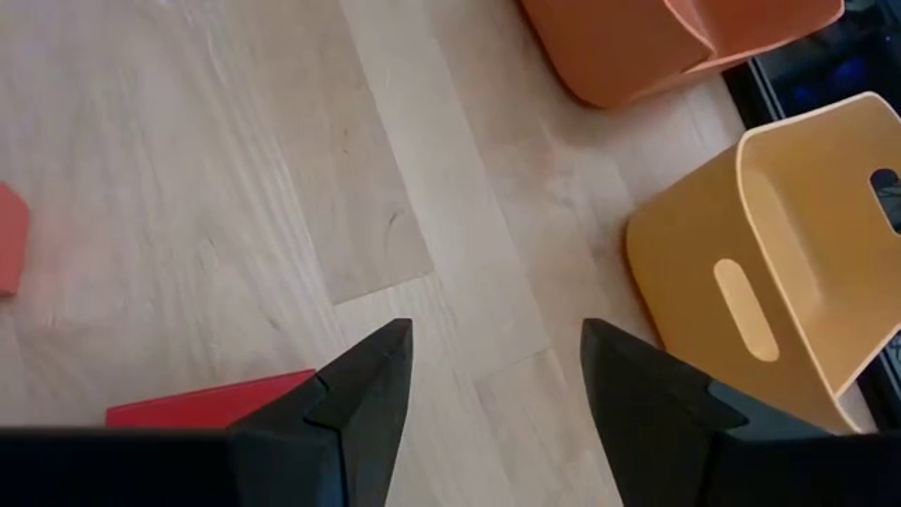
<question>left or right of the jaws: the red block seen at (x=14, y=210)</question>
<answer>left</answer>
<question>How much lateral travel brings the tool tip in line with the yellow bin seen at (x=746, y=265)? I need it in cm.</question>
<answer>right 11.2 cm</answer>
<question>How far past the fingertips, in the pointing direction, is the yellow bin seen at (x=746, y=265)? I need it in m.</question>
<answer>0.080 m</answer>
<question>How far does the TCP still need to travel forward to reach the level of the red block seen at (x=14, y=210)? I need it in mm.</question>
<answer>35 mm</answer>
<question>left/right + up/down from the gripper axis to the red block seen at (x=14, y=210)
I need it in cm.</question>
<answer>left 14.1 cm, then up 2.1 cm</answer>
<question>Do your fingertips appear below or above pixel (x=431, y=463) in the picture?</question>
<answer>above</answer>
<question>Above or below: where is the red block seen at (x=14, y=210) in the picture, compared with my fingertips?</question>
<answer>above</answer>
